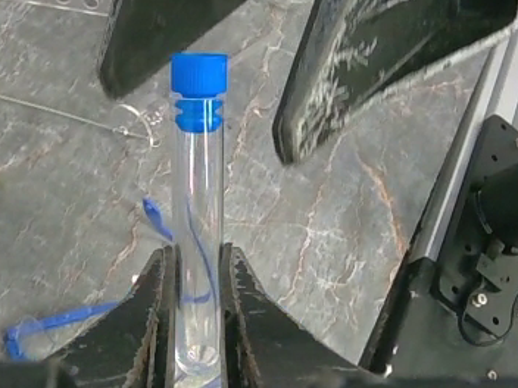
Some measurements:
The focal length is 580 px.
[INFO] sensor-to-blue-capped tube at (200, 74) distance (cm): 13
